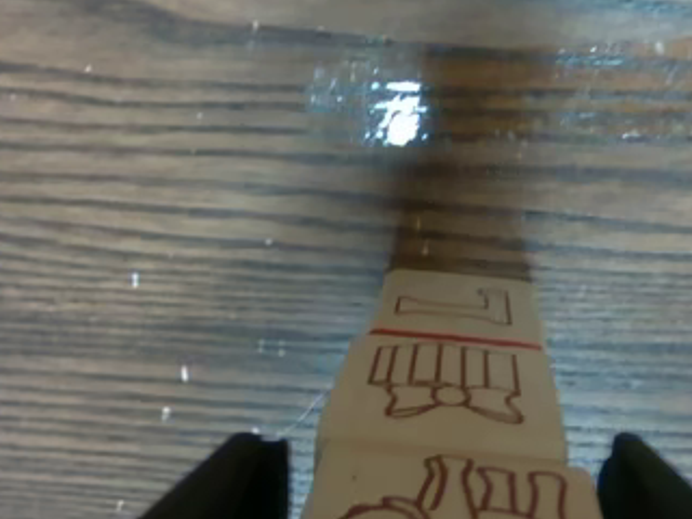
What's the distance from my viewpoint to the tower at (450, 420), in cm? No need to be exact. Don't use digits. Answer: Nine centimetres
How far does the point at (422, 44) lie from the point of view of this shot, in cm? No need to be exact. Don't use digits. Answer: Thirteen centimetres
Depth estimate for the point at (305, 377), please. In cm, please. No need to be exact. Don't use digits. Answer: Fifteen centimetres
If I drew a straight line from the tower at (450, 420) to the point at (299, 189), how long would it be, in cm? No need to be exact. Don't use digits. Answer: Seven centimetres
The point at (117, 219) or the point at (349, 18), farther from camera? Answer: The point at (117, 219)
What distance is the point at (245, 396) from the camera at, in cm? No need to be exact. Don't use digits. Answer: Sixteen centimetres
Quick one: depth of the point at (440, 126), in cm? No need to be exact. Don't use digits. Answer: Thirteen centimetres
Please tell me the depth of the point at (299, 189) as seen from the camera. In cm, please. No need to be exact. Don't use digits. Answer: Fourteen centimetres
